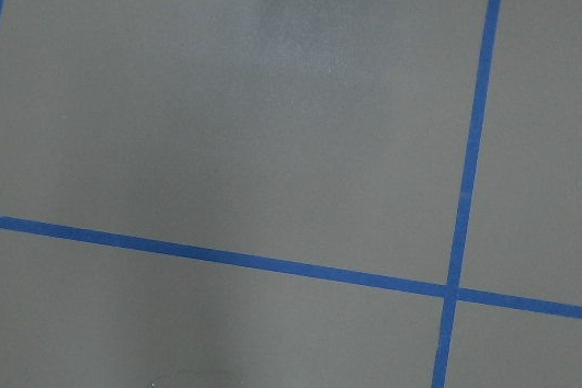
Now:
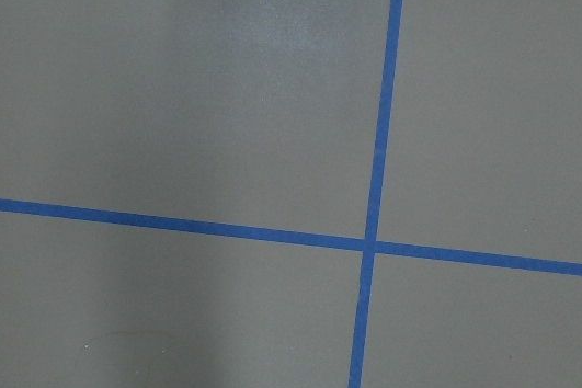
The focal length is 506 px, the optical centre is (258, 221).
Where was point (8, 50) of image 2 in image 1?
[84, 74]
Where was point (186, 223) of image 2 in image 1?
[261, 260]
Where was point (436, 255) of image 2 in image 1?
[521, 305]
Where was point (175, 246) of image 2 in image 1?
[249, 284]
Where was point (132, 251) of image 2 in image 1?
[203, 287]
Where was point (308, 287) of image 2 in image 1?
[386, 333]
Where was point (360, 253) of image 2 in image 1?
[441, 300]
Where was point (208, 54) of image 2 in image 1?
[291, 86]
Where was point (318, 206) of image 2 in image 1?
[399, 249]
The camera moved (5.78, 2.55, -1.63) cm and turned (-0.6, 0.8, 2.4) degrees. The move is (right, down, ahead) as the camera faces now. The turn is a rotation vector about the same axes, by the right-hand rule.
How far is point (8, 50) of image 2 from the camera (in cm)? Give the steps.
Match in image 1: (84, 74)
Lens distortion: small
Corrected for the turn = (84, 74) rotated by (0.6, -0.8, -2.4) degrees = (69, 75)
Disparity in x = 69 - 8 = 61 px
Pixels from centre = 69 - 258 = -189 px
Depth = (focal length * move right - pixels from centre * move ahead) / disparity = (506 * 5.78 - (-189) * (-1.63)) / 61 = (2924.68 - 308.07) / 61 = 2616.61 / 61 = 42.9 cm
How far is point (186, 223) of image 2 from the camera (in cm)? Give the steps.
Match in image 1: (261, 260)
Lens distortion: small
Corrected for the turn = (261, 260) rotated by (0.6, -0.8, -2.4) degrees = (255, 255)
Disparity in x = 255 - 186 = 69 px
Pixels from centre = 255 - 258 = -3 px
Depth = (focal length * move right - pixels from centre * move ahead) / disparity = (506 * 5.78 - (-3) * (-1.63)) / 69 = (2924.68 - 4.89) / 69 = 2919.79 / 69 = 42.3 cm
